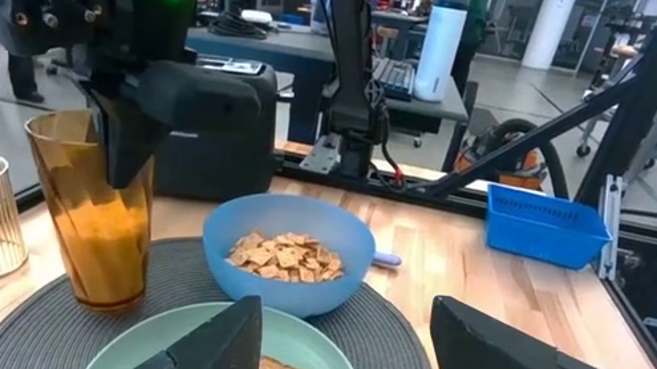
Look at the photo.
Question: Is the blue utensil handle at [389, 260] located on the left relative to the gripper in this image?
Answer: no

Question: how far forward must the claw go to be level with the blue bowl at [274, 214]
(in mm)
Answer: 389 mm along the approach axis.

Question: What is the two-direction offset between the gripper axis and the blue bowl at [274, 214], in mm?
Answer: To line the gripper up with the blue bowl at [274, 214] in its own frame, it should move 52 mm left and 89 mm down.

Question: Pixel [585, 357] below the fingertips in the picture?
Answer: Yes.

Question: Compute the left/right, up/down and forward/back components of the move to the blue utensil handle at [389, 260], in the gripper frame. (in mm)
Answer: Move 86 mm right, 147 mm down and 385 mm forward.

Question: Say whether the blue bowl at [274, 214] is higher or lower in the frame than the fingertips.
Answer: The blue bowl at [274, 214] is higher in the frame.

